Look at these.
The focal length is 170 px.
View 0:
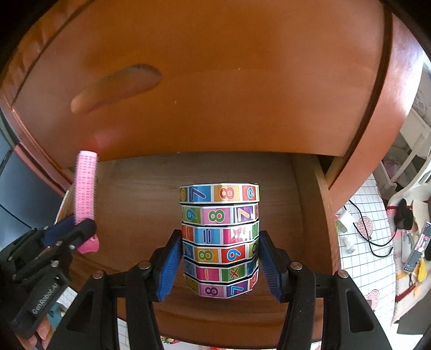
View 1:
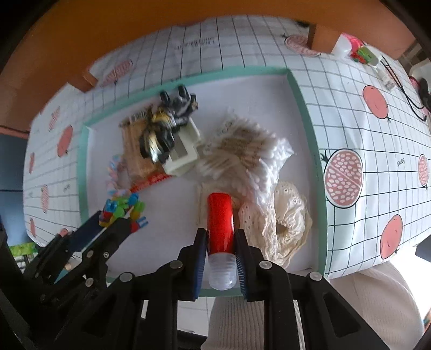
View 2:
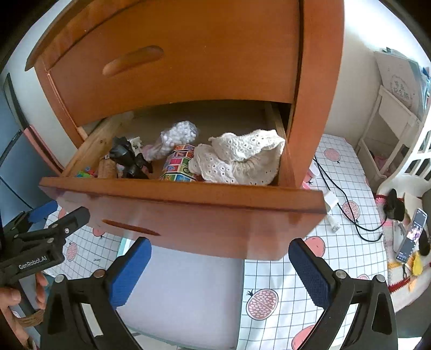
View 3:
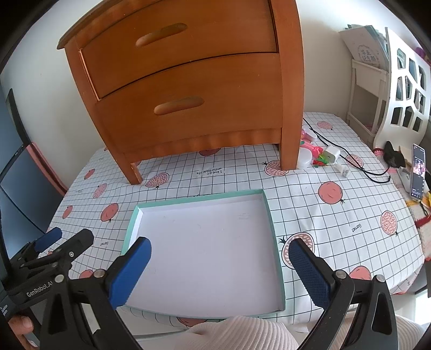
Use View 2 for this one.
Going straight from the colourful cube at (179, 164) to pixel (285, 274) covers 0.319 m.
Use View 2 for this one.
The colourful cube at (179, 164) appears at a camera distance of 0.185 m.
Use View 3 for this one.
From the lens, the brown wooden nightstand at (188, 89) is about 0.264 m away.
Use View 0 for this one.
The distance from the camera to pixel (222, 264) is 0.087 m.
